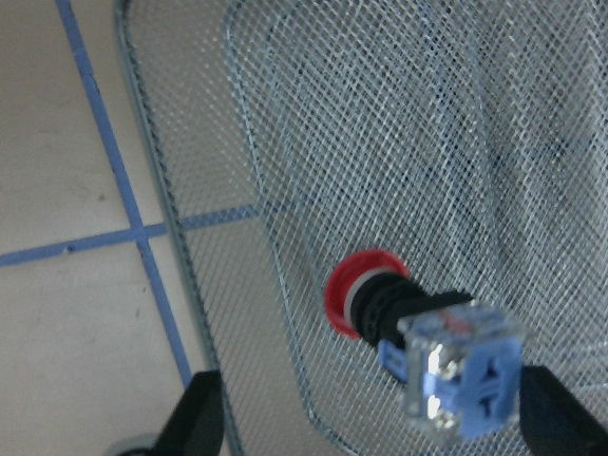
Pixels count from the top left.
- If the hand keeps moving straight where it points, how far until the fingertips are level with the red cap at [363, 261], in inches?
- Estimated 4.9 in.
